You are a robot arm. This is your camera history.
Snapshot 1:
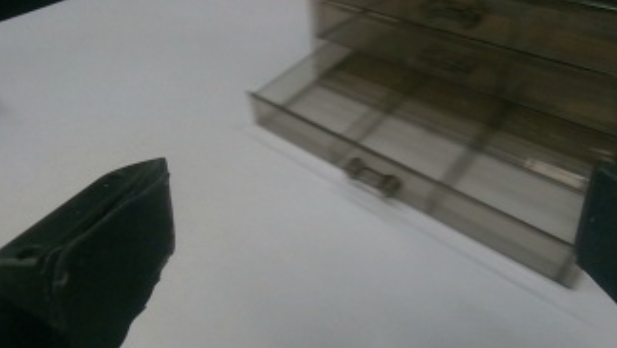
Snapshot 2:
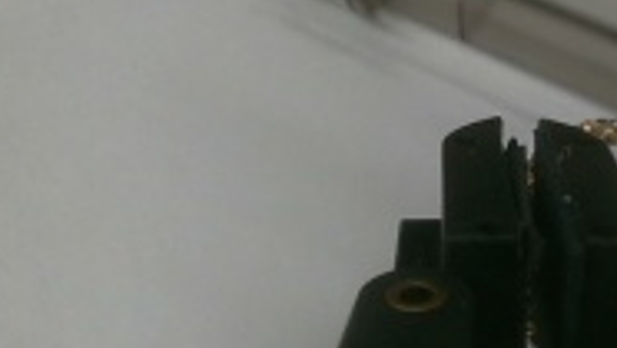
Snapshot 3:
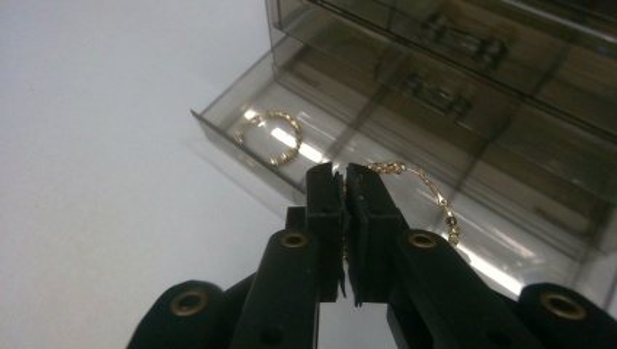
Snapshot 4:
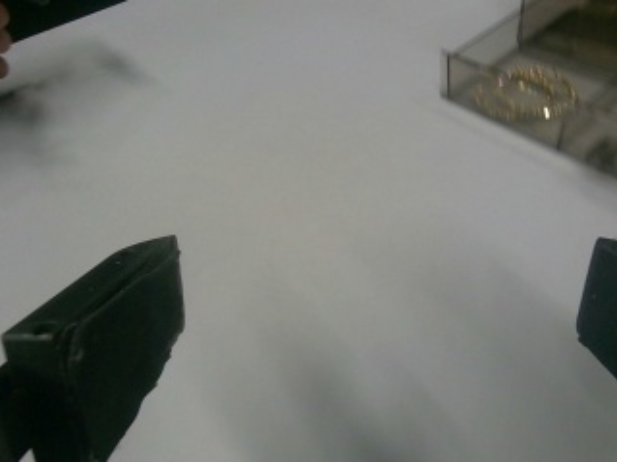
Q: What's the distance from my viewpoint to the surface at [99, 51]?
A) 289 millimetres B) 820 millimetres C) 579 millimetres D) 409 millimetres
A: D) 409 millimetres
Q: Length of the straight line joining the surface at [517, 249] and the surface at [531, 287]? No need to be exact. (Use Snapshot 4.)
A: 19 millimetres
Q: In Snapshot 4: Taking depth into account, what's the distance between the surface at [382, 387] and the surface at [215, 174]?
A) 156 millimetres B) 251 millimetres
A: A) 156 millimetres
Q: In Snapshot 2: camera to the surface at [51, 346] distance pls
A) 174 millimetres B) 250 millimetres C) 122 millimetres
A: A) 174 millimetres
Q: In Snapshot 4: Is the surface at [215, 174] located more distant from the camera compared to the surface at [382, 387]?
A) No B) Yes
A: B) Yes
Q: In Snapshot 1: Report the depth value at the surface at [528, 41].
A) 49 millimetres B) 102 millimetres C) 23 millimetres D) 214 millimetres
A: D) 214 millimetres
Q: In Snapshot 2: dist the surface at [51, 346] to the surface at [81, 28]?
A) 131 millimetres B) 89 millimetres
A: B) 89 millimetres
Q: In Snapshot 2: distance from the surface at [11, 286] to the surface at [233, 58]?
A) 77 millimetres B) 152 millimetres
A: A) 77 millimetres
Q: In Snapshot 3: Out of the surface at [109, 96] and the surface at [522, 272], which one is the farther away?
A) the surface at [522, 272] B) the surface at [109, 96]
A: B) the surface at [109, 96]
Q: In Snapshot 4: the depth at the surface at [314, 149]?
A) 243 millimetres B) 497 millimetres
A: A) 243 millimetres
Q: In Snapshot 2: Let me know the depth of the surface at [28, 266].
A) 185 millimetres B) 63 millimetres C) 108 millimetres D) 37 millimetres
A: A) 185 millimetres
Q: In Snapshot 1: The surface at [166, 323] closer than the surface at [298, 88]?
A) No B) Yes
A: B) Yes
